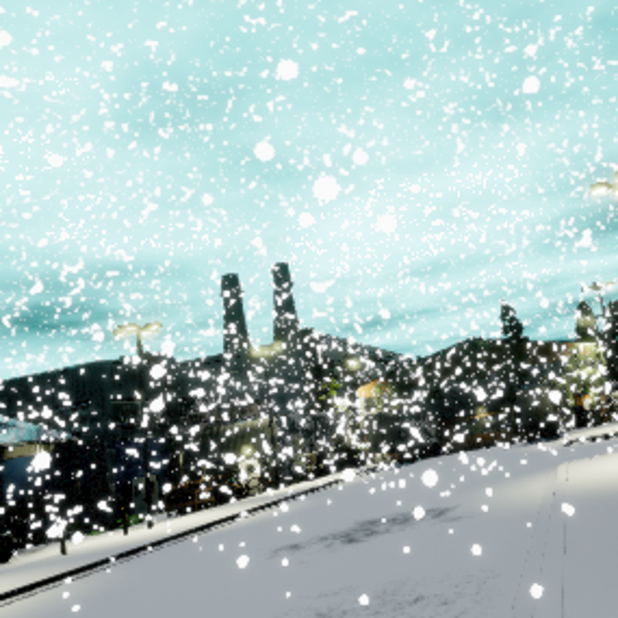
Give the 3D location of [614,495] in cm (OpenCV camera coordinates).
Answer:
(751, 446, 1625)

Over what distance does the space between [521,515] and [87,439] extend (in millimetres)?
35627

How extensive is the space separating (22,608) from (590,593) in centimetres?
1614

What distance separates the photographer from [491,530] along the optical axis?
16798 millimetres

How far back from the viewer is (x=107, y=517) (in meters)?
46.9

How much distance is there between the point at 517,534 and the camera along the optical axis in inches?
610

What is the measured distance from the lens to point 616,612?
25.3ft

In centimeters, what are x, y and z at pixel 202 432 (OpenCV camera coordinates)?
(-694, 859, 5444)

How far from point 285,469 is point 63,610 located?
34.2 m

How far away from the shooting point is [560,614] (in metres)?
8.04

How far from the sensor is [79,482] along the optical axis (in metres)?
47.4

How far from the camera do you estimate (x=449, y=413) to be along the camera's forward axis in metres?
68.2

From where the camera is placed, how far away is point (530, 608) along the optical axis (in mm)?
9398

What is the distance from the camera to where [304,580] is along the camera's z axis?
15.6m

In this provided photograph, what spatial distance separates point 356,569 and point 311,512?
1579 cm

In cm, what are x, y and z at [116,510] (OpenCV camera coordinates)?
(-1109, 1202, 4768)
